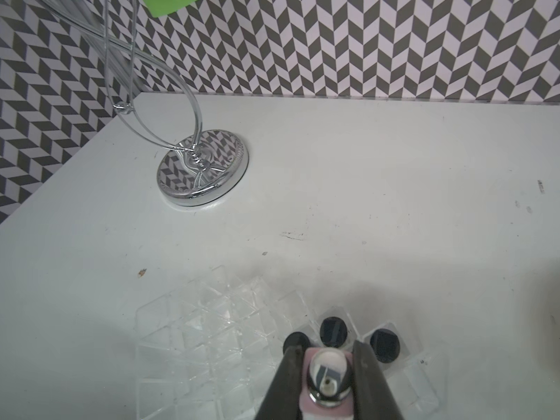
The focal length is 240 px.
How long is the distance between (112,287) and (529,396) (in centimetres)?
45.8

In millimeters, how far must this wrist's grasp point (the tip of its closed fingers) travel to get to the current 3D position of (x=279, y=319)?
171

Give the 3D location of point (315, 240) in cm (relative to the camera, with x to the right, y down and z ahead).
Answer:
(4.8, 3.7, 29.5)

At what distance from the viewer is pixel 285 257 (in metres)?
0.29

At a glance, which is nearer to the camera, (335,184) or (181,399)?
(181,399)

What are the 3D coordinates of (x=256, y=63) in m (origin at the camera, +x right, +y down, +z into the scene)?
(-0.041, -0.272, 0.493)

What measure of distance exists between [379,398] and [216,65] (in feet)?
1.97

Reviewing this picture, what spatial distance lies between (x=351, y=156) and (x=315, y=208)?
0.11 m

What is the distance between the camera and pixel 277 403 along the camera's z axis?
0.06 metres

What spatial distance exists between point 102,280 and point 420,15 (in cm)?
56.5

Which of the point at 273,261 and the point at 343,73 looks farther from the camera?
the point at 343,73

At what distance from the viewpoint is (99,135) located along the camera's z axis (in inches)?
23.04

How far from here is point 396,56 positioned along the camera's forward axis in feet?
1.23

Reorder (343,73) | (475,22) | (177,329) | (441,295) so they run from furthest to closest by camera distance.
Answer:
(343,73)
(475,22)
(177,329)
(441,295)

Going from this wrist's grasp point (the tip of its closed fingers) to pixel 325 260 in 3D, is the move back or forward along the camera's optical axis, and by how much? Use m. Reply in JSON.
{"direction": "forward", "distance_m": 0.186}

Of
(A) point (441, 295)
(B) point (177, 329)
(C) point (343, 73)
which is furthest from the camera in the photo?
(C) point (343, 73)

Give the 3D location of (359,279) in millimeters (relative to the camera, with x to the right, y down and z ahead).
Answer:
(91, 74, 253)

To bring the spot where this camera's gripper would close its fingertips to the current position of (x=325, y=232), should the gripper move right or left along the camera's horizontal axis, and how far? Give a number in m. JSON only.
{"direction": "right", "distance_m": 0.043}

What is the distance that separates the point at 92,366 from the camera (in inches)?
11.11

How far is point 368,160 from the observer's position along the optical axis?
1.148 ft

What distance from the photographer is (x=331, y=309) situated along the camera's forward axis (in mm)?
242

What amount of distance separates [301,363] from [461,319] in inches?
8.53

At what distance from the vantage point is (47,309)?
34.5cm

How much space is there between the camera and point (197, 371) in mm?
245

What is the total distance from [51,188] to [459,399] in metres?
0.69

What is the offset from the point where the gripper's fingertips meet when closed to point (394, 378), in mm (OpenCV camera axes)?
(85, 89, 104)

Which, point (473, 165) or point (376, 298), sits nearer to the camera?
point (376, 298)
